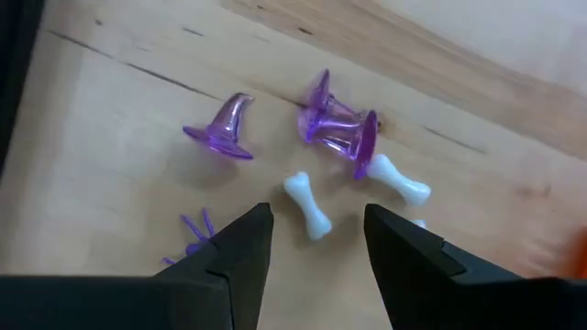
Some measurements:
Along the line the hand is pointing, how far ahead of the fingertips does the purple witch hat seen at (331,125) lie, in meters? approx. 0.006 m
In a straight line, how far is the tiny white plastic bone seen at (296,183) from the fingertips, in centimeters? approx. 1.7 cm
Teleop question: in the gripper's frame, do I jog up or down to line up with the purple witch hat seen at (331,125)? up
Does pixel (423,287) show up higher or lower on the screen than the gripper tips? lower
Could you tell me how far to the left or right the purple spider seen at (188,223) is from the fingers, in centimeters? left: 4.8 cm
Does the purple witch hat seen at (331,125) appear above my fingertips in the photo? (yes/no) yes
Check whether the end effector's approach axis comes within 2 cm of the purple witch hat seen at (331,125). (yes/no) no
